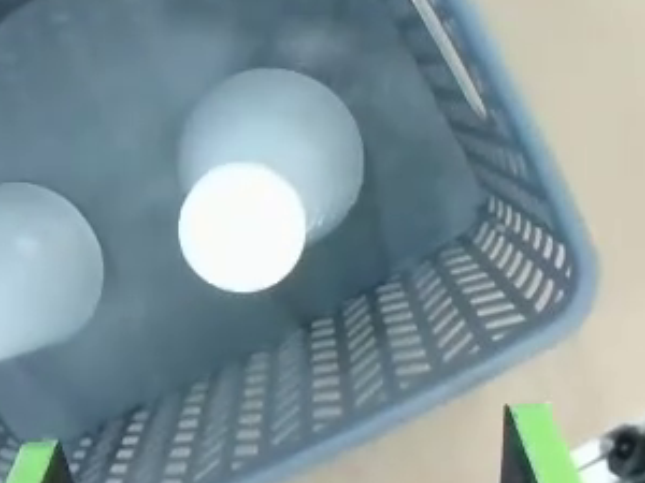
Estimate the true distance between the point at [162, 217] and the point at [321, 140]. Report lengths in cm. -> Estimated: 10.0 centimetres.
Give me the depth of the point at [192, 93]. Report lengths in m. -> Estimated at 0.353 metres.
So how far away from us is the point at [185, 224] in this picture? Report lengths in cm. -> Somewhere near 22.9 centimetres.
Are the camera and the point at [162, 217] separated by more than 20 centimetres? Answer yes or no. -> yes
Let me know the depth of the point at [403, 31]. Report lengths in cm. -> Close to 33.8 centimetres.
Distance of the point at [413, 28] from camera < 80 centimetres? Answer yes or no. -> yes
